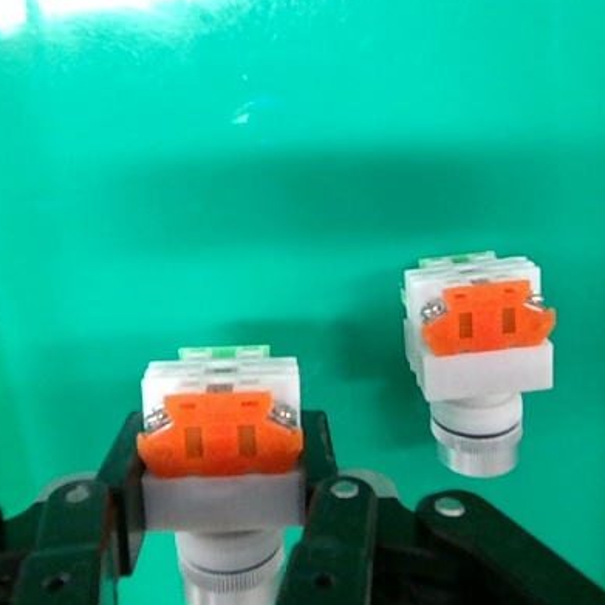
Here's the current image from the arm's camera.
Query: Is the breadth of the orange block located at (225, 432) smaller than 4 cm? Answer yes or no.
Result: Yes.
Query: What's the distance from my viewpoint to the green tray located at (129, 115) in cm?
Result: ~18.1 cm.
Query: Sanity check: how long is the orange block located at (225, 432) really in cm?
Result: ~3.7 cm.
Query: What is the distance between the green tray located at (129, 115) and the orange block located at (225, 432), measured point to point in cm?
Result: ~9.9 cm.
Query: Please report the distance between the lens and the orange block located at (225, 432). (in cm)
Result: ~13.4 cm.
